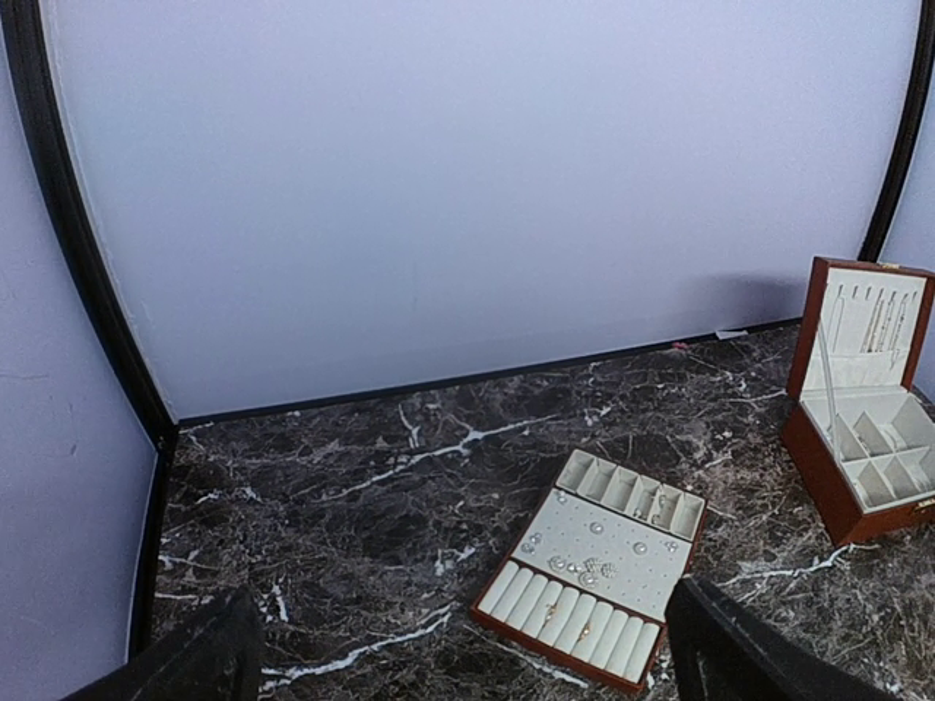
Q: how far is the box at 579,592 in front of gripper along the direction its pointing
A: About 20.4 cm, forward only.
Q: Need the left-right offset of the box at 579,592 wrt the fingertips.
A: I'd say 10.1 cm right.
